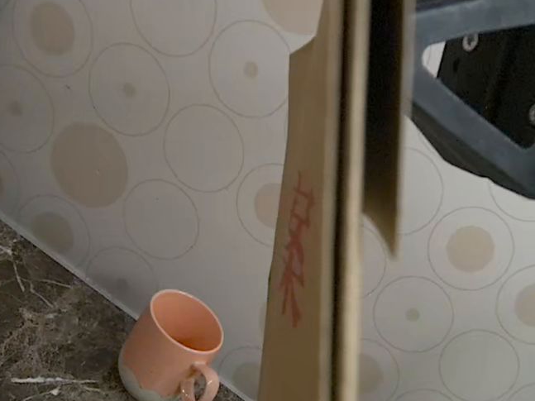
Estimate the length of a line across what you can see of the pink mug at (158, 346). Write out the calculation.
Actual size ≈ 10.2 cm
Edges: (125, 342), (216, 353)
Size in pixels = √((216 − 125)² + (353 − 342)²) = 92 px
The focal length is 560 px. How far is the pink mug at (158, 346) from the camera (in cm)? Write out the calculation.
Depth = focal length × actual size ÷ size in pixels = 560 × 10.2 ÷ 92 = 62.1 cm
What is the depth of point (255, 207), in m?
0.72
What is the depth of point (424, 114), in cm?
16.2
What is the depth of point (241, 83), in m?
0.67
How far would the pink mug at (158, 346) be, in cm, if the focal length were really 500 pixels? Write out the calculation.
Depth = focal length × actual size ÷ size in pixels = 500 × 10.2 ÷ 92 = 55.4 cm
